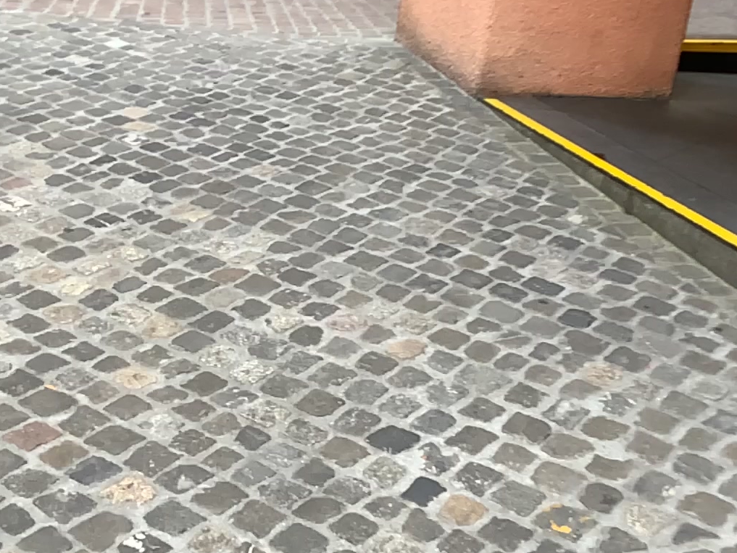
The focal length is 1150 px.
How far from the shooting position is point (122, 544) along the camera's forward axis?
2133 mm

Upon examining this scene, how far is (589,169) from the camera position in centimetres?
400

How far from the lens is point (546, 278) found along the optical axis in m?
3.27

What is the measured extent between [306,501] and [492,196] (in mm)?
1740

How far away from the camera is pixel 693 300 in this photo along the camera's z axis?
10.5 feet

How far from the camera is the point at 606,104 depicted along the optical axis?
4866 millimetres

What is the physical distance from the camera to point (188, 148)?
13.3 ft

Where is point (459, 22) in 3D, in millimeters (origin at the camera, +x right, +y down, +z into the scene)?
(377, -1052, 4838)

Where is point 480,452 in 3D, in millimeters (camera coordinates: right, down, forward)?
(243, 380, 2480)

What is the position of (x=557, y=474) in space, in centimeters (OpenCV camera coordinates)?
(40, 42, 242)

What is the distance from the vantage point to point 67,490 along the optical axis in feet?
7.46

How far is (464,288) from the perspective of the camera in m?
3.18

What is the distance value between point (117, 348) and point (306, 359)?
47 cm

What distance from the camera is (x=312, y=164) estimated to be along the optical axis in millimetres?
3976
